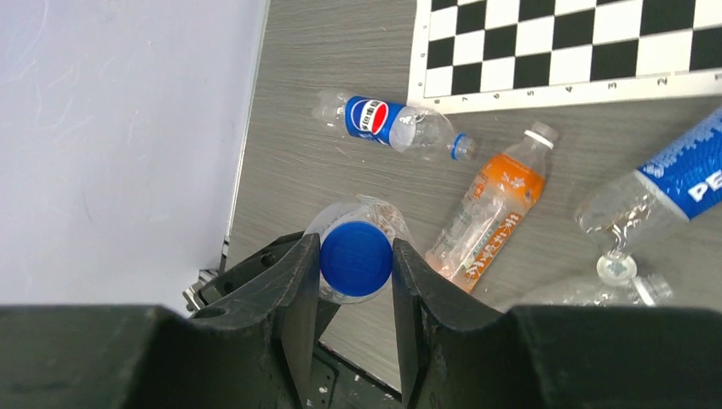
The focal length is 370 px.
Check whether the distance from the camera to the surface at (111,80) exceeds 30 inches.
no

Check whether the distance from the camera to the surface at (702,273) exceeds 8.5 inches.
yes

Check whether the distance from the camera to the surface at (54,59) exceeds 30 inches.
no

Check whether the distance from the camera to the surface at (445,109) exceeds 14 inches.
yes

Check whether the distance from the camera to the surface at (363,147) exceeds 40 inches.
no

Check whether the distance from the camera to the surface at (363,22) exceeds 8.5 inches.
yes

